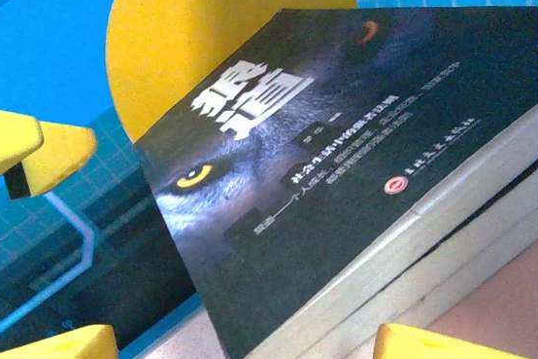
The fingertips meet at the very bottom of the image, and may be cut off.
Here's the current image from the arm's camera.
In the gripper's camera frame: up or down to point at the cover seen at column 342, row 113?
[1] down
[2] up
2
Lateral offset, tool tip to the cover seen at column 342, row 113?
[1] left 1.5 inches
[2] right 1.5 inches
2
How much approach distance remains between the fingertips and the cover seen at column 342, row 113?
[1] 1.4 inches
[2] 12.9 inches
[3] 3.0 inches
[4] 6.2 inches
3
